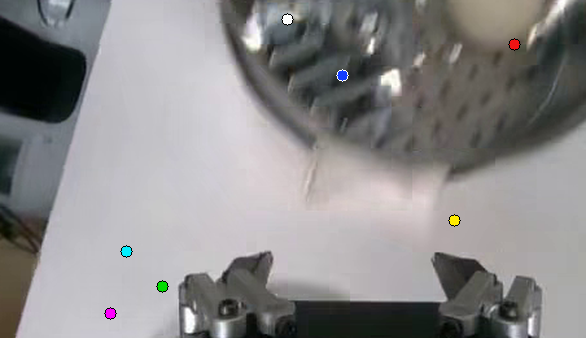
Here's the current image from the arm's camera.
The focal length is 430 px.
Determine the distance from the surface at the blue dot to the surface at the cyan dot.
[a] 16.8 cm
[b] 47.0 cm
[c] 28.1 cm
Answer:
[c]
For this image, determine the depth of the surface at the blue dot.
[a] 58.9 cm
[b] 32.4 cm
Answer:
[b]
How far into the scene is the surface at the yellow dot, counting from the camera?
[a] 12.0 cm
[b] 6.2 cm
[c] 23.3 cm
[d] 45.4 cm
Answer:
[d]
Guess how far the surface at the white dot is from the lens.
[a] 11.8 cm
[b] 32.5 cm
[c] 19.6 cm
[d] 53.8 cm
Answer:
[b]
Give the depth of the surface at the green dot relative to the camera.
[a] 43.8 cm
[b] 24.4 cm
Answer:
[a]
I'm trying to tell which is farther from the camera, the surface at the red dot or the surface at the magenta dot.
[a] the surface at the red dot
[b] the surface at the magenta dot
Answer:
[b]
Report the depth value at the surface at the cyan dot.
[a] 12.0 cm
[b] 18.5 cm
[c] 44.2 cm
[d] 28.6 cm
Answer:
[c]
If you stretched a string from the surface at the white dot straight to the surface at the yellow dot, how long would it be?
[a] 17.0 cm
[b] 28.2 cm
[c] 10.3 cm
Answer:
[b]
